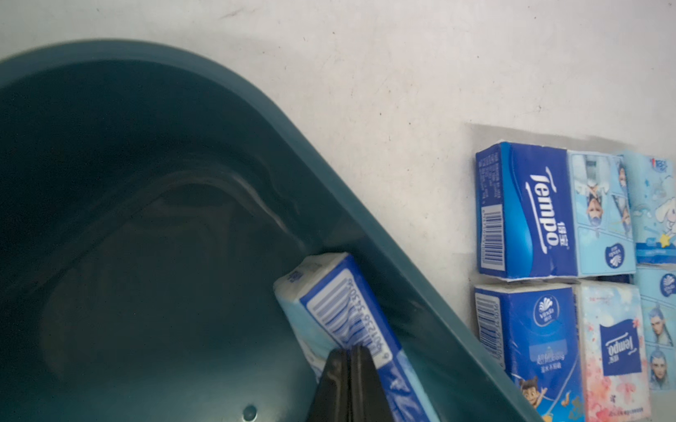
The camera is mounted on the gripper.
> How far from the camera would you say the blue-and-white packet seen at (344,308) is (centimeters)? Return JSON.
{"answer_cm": 9.6}
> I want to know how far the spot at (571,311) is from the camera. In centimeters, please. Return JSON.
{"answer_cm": 15.5}
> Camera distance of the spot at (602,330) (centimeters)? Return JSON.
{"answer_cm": 16.1}
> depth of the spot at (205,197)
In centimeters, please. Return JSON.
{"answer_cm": 12.8}
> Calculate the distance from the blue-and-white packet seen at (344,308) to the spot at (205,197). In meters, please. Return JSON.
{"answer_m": 0.080}
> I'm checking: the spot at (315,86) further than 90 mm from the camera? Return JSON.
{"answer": true}
